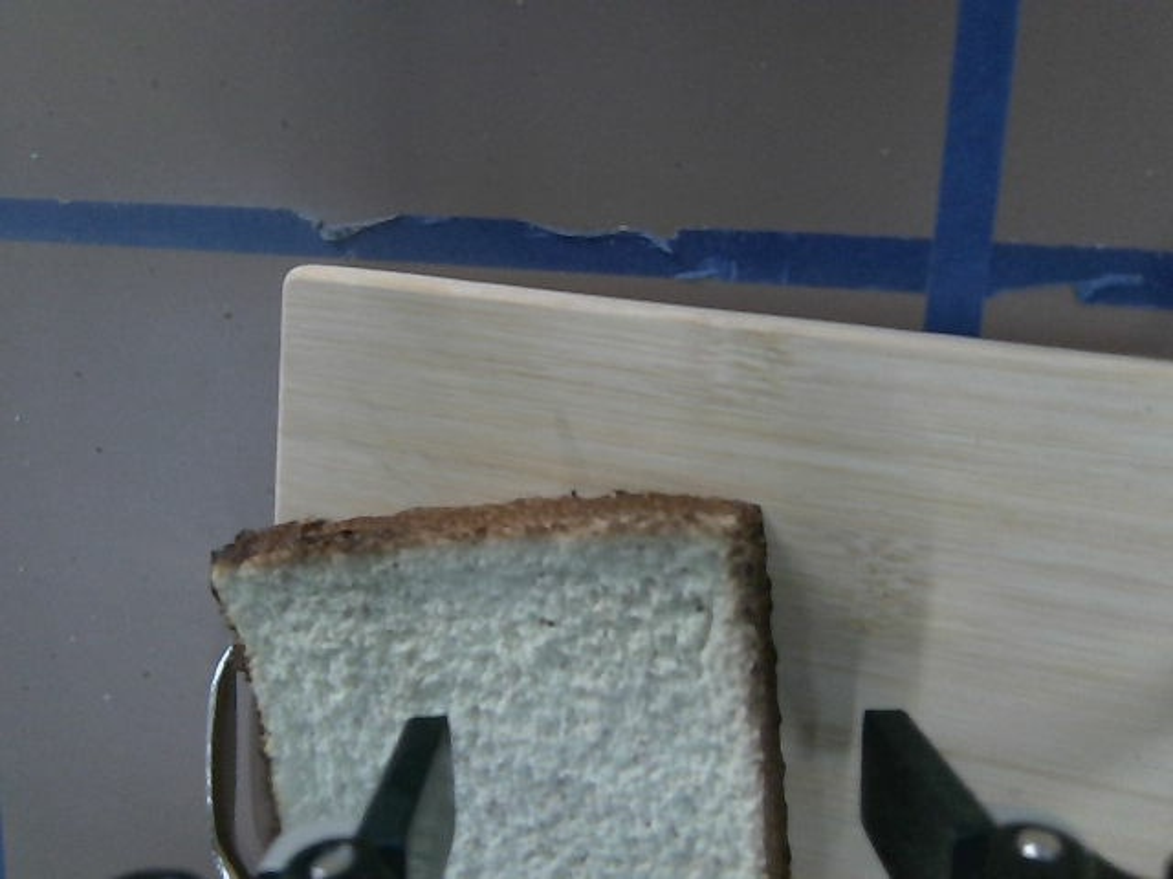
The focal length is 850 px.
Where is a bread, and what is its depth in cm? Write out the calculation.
Position in the image: (589, 641)
Endpoints: (260, 711), (775, 681)
Size in pixels = sqrt((775 - 260)**2 + (711 - 681)**2) = 516 px
True size ~ 10.2 cm
Distance = focal length * true size / size in pixels = 850 * 10.2 / 516 = 16.8 cm
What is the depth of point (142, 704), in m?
0.22
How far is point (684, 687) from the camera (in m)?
0.15
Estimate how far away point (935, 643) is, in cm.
15.4
